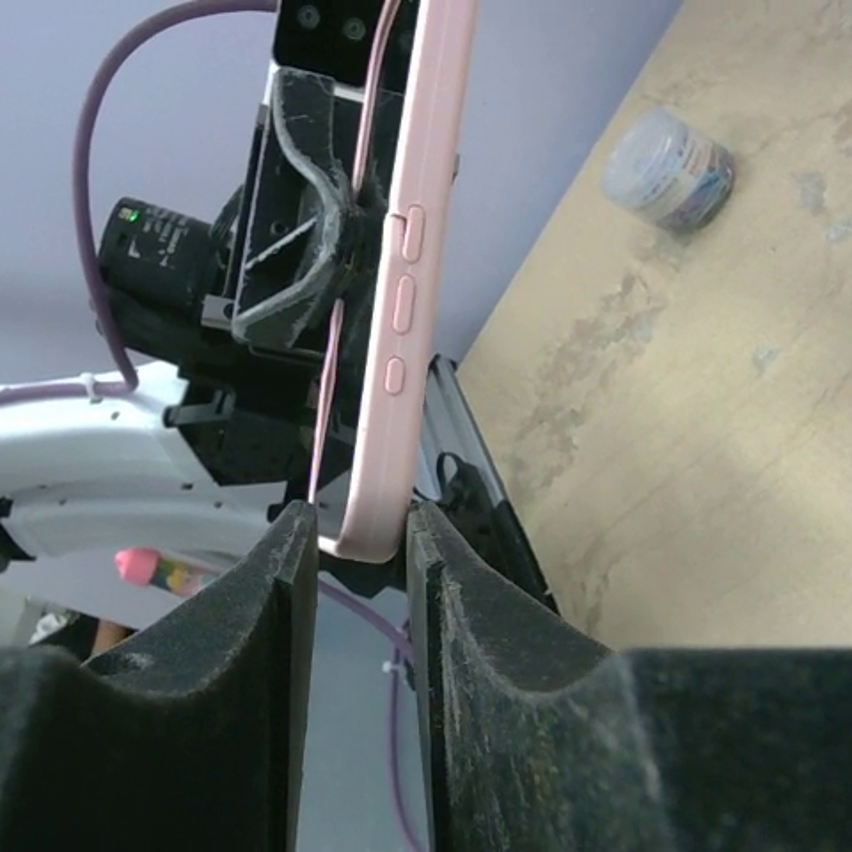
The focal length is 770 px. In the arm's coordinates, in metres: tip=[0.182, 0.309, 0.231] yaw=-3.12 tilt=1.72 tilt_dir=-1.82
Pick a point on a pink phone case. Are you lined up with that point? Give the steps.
Pink phone case: at (389, 430)
Spot straight below the gripper: (364, 518)
Gap right in the picture ≈ 0.014 m
Gap up in the picture ≈ 0.010 m
Picture right, in the arm's axes = (cos(yaw), sin(yaw)) = (cos(-3.12), sin(-3.12)) = (-1.000, -0.022)
Picture up, in the arm's axes = (-sin(yaw), cos(yaw)) = (0.022, -1.000)
Move = gap right * picture right + gap up * picture up = 0.014 * (-1.000, -0.022) + 0.010 * (0.022, -1.000) = (-0.014, -0.010) m
New position = tip + move = (0.182, 0.309) + (-0.014, -0.010) = (0.168, 0.299) m
Distance to move = sqrt((-0.014)^2 + (-0.010)^2) = 0.017 m
Lined up (within 0.02 m)? 0.017 < 0.02, so yes
